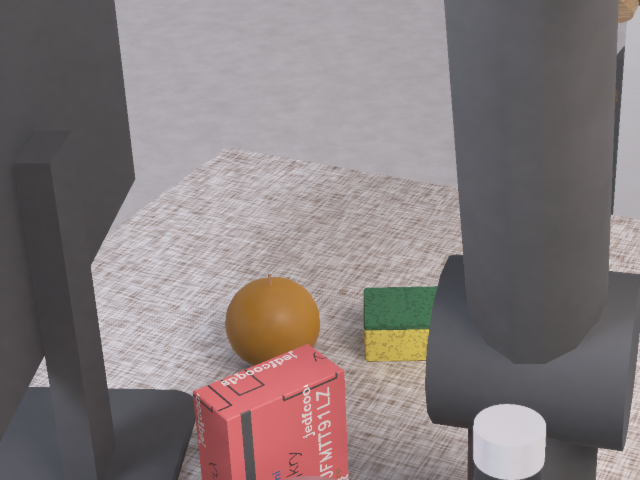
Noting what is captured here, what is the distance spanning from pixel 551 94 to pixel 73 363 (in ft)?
1.484

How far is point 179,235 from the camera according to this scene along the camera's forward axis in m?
1.370

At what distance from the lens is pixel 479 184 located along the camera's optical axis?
67.1 cm

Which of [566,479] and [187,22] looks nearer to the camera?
[566,479]

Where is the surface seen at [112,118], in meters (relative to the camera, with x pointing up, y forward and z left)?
(0.104, 1.113, 0.177)

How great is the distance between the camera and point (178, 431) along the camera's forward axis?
3.426ft

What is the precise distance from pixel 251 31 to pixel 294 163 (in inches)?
121.05

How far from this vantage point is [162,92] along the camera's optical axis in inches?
158.92

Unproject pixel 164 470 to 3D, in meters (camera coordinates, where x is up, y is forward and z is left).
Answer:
(-0.177, 1.000, 0.119)

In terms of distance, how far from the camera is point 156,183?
11.308 feet

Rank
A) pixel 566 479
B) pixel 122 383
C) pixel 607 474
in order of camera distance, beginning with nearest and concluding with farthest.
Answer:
pixel 566 479, pixel 607 474, pixel 122 383

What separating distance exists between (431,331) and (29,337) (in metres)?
0.296

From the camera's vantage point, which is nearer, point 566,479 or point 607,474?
point 566,479

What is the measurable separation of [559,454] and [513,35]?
30.6 centimetres

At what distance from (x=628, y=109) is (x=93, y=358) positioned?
124.2cm

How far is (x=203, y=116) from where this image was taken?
3.849 metres

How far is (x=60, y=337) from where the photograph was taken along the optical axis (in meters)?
0.920

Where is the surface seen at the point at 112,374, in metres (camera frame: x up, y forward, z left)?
(-0.117, 1.140, 0.181)

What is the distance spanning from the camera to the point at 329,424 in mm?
823

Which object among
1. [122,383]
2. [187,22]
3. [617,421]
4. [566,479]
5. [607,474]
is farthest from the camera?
[187,22]

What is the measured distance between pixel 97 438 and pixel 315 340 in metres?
0.227

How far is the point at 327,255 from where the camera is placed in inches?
51.87

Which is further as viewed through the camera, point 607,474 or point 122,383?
point 122,383
